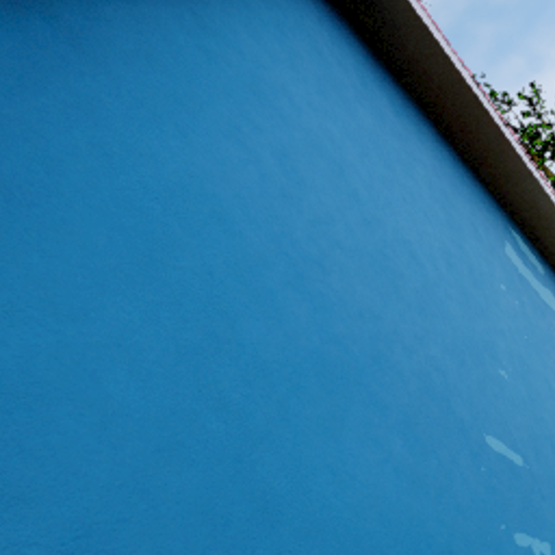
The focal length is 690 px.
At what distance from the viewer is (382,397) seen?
85.0 inches

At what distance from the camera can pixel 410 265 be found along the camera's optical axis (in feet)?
9.60

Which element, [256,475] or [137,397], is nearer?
[137,397]

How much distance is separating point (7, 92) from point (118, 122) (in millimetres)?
286

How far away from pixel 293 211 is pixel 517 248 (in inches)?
110

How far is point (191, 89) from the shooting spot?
224 cm

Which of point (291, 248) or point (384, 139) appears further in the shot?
point (384, 139)

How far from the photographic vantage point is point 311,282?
219 centimetres

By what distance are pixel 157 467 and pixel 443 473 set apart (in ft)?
3.90

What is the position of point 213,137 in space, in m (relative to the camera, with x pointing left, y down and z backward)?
(0.16, -0.38, -2.19)

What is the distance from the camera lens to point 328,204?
2582 mm

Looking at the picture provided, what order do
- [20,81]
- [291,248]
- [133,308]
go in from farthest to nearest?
[291,248] → [20,81] → [133,308]

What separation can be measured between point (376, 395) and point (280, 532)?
736mm

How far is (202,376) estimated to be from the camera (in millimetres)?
1592

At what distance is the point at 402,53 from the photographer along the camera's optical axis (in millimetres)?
4128

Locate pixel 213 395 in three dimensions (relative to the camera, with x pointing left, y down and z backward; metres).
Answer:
(0.14, 0.27, -1.58)

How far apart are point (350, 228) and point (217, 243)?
0.83 meters

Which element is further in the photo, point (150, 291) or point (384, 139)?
point (384, 139)

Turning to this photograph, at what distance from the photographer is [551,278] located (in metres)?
5.15

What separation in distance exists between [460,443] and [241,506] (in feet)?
4.05

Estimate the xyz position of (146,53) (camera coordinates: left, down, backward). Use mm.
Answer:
(326, -581, -2151)

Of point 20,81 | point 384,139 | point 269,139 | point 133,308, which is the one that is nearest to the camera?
point 133,308

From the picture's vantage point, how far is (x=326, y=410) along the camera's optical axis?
1881mm
